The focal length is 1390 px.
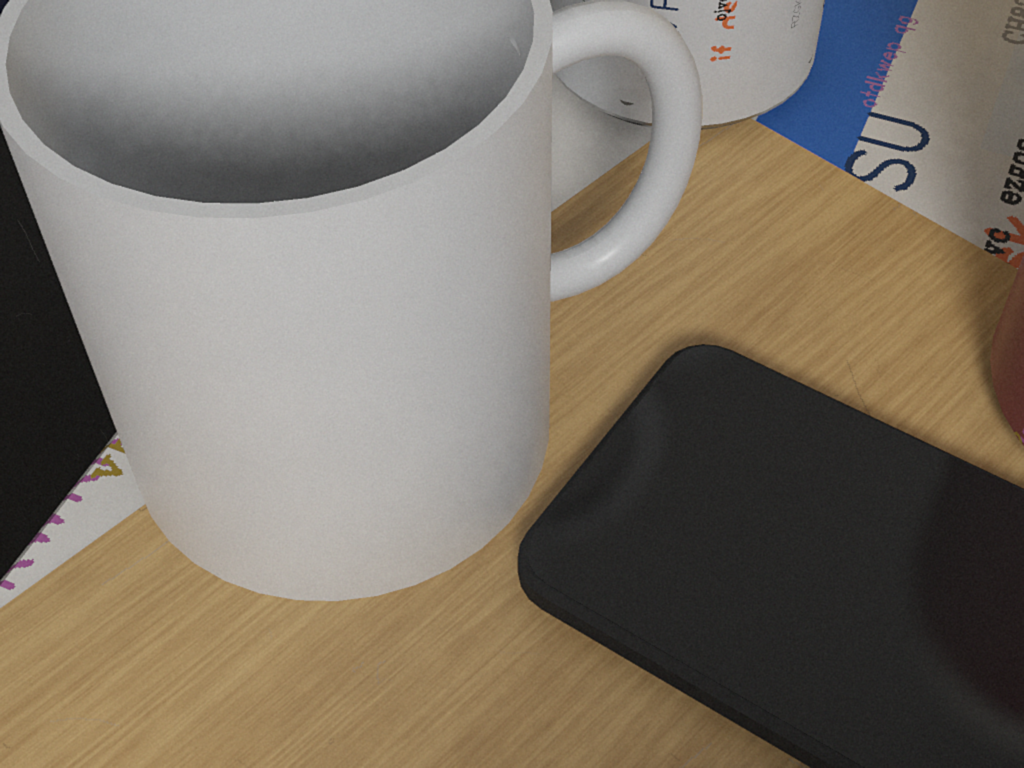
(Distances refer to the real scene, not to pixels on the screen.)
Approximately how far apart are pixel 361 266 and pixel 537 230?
4.2 cm

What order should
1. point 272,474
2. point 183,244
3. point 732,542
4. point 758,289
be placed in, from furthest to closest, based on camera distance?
1. point 758,289
2. point 732,542
3. point 272,474
4. point 183,244

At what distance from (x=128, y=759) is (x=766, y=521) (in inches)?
5.09

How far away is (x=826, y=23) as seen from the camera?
15.52 inches

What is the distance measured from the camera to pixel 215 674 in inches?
10.45

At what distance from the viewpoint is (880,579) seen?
267mm

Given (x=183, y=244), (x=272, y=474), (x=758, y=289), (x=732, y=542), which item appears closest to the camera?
(x=183, y=244)

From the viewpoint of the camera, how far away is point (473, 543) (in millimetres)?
279

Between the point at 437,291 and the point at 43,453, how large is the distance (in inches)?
29.46

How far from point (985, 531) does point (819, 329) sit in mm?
66

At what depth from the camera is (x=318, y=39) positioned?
0.911 feet

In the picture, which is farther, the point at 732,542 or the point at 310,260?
the point at 732,542

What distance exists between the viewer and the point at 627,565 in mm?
270

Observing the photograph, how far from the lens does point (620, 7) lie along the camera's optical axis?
0.820ft

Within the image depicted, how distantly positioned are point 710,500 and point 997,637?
0.195ft

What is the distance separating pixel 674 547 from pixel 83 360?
71.8 cm

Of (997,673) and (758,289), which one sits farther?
(758,289)

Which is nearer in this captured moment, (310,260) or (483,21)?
(310,260)

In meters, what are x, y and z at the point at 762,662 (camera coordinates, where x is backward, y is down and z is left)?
(-0.256, 0.051, -0.046)

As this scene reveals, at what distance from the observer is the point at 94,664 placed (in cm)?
26.7

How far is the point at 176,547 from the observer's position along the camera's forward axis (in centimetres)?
28.4

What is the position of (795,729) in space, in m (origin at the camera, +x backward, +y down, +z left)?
(-0.248, 0.061, -0.050)

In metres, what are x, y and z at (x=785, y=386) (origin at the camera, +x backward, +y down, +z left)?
(-0.298, 0.001, -0.059)
